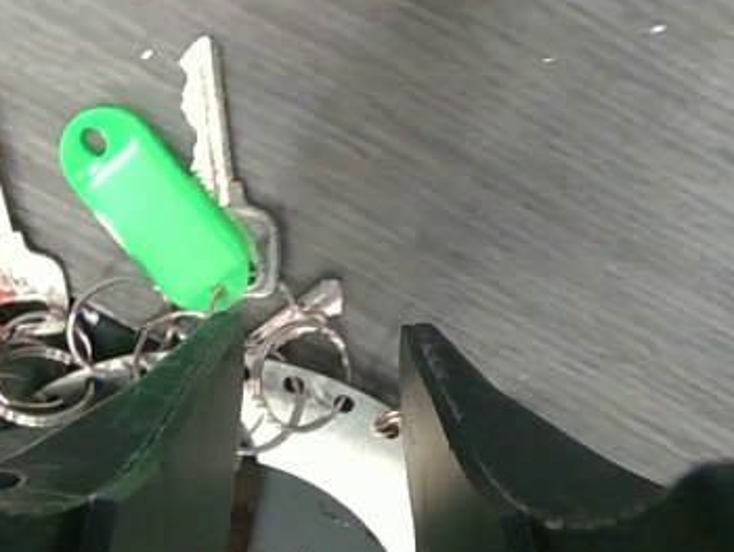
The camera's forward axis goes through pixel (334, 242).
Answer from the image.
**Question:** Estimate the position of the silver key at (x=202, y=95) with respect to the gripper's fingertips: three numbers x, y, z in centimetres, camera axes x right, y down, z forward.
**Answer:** (-2.2, -4.6, 0.8)

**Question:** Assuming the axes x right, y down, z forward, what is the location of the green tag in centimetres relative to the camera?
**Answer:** (-4.3, -1.5, 16.3)

